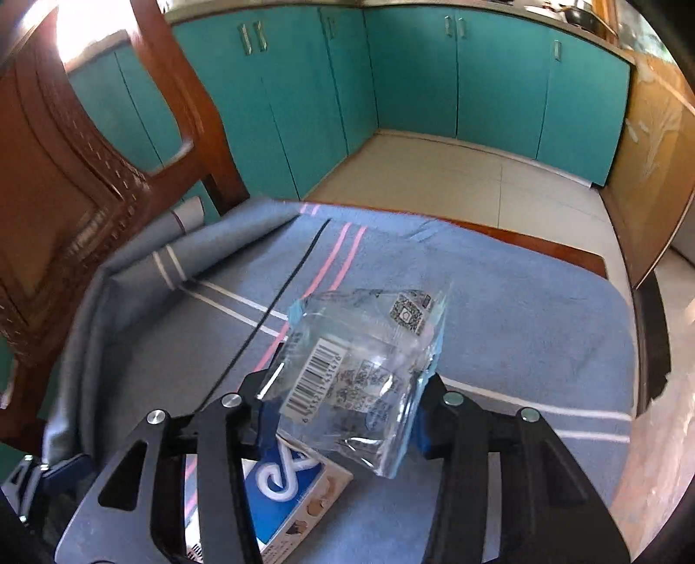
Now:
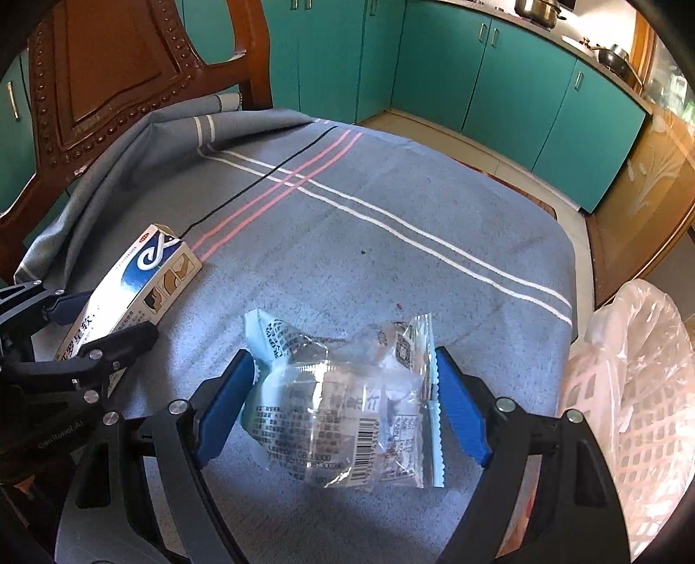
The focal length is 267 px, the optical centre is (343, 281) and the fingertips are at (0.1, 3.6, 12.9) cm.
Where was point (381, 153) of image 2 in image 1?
[397, 262]
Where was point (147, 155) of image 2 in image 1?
[117, 317]
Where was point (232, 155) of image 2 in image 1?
[212, 289]
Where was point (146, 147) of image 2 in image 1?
[114, 306]
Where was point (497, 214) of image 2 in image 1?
[553, 327]
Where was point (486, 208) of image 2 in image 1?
[540, 321]
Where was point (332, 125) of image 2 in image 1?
[323, 217]
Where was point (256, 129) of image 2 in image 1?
[230, 248]
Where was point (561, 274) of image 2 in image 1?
[625, 380]
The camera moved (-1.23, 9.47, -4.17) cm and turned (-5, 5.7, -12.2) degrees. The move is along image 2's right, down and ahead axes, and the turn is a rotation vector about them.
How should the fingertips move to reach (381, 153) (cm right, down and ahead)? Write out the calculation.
In image 1: (397, 262)
Lens distortion: too large to triangulate
Depth ≈ 22.6 cm
Right of the camera ≈ 3.5 cm
Down from the camera ≈ -11.9 cm
Offset = (right, down, depth) - fingertips = (3.5, -11.9, 22.6) - (0.1, 3.6, 12.9) = (3.4, -15.5, 9.7) cm
Between the fingers? no
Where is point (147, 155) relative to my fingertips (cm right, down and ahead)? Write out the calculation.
In image 1: (117, 317)
Lens distortion: too large to triangulate
Depth ≈ 18.4 cm
Right of the camera ≈ -18.9 cm
Down from the camera ≈ -12.2 cm
Offset = (right, down, depth) - fingertips = (-18.9, -12.2, 18.4) - (0.1, 3.6, 12.9) = (-19.0, -15.8, 5.5) cm
Between the fingers? no
